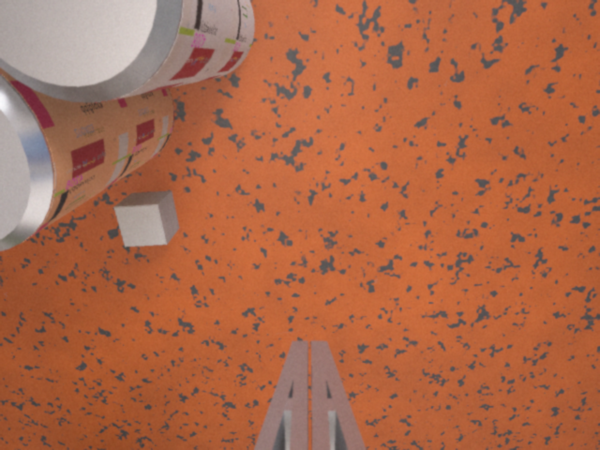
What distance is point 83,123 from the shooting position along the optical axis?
0.425ft

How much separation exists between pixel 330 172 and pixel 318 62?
6.2 centimetres

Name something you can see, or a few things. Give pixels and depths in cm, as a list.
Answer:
- can (69, 151): 12.1 cm
- cube (147, 218): 22.0 cm

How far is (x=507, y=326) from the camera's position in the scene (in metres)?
0.277

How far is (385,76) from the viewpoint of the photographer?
0.212 m

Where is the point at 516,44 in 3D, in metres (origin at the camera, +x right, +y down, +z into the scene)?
(0.115, -0.096, 0.204)

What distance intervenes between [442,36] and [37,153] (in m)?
0.193

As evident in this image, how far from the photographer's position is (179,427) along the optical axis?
324mm

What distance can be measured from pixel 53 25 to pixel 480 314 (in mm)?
283

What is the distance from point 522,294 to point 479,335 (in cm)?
4.2

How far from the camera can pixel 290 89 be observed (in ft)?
0.706

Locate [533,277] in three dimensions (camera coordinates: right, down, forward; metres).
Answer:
(0.158, 0.036, 0.260)

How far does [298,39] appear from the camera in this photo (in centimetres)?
20.5

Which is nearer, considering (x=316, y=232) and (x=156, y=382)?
(x=316, y=232)

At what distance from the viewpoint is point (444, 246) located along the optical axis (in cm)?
25.2

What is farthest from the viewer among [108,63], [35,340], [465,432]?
[465,432]

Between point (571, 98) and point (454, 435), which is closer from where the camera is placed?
point (571, 98)

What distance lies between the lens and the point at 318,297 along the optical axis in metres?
0.270
